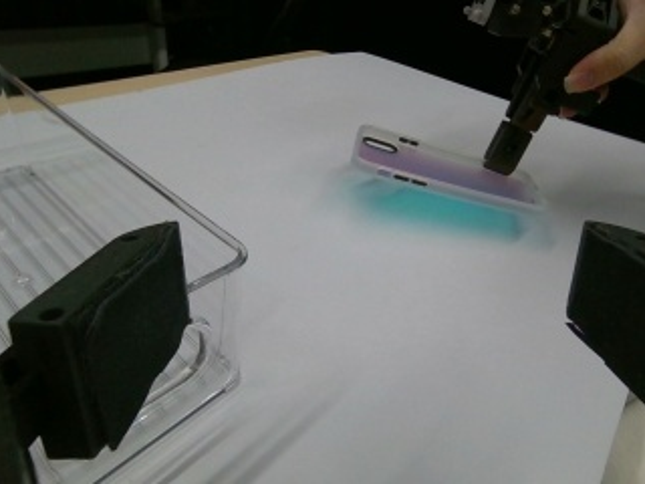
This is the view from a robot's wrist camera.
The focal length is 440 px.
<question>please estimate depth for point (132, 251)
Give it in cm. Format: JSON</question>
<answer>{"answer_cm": 8.6}</answer>
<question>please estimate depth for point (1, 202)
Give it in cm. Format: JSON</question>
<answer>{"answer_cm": 29.4}</answer>
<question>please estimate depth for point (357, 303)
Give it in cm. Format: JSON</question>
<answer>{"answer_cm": 25.5}</answer>
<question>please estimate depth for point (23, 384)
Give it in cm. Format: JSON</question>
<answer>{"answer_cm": 6.3}</answer>
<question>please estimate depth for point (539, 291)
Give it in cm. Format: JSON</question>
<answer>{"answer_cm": 27.9}</answer>
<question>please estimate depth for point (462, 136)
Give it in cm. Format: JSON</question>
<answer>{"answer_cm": 48.2}</answer>
